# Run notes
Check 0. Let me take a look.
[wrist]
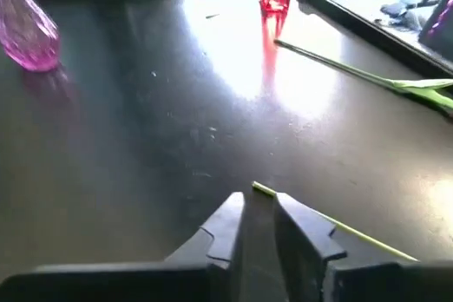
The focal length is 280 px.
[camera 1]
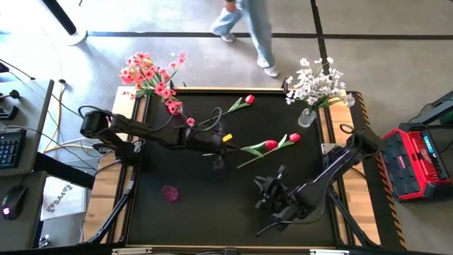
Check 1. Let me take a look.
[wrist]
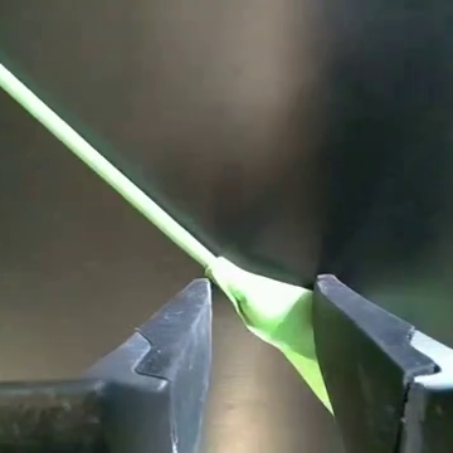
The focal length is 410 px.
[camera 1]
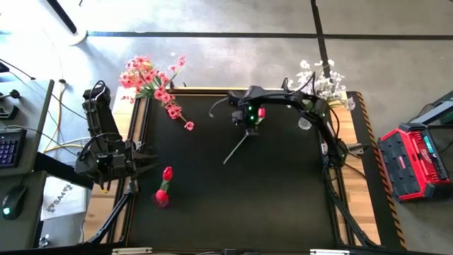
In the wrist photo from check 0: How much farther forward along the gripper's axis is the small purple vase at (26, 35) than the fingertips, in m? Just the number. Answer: 0.228
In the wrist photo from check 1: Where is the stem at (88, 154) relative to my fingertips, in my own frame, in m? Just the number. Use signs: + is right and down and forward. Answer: -0.047, -0.037, 0.008
